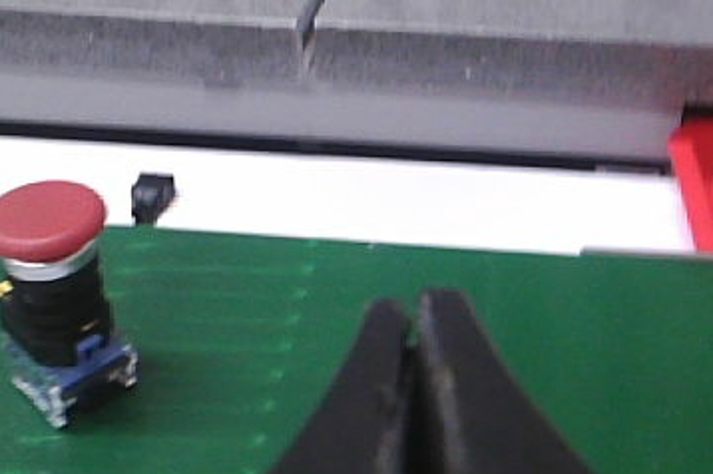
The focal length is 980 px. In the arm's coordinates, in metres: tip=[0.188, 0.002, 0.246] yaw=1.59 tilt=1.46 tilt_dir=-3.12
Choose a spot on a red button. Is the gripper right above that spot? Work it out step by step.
Red button: at (50, 295)
Spot straight below the gripper: below the picture
Gap right in the picture ≈ -0.114 m
Gap up in the picture ≈ 0.152 m
Picture right, in the arm's axes = (cos(yaw), sin(yaw)) = (cos(1.59), sin(1.59)) = (-0.019, 1.000)
Picture up, in the arm's axes = (-sin(yaw), cos(yaw)) = (-1.000, -0.019)
Move = gap right × picture right + gap up × picture up = -0.114 × (-0.019, 1.000) + 0.152 × (-1.000, -0.019) = (-0.150, -0.117) m
Goal = tip + move = (0.188, 0.002) + (-0.150, -0.117) = (0.038, -0.115) m
Distance to move = √((-0.150)² + (-0.117)²) = 0.190 m
Lined up (within 0.02 m)? 0.190 ≥ 0.02, so no
